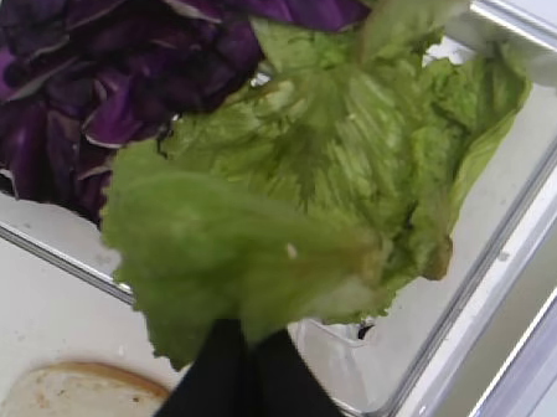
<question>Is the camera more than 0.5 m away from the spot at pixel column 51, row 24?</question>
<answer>no</answer>
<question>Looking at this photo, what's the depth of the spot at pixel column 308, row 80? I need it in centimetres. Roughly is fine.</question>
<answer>20</answer>
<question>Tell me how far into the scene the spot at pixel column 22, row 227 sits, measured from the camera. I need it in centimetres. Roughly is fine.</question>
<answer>25</answer>
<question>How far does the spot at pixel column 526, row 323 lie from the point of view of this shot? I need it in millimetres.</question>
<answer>224</answer>
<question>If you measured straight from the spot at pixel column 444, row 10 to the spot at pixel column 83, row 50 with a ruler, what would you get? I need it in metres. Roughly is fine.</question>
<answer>0.12</answer>
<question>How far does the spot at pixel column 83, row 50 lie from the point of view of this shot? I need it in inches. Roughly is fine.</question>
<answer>8</answer>
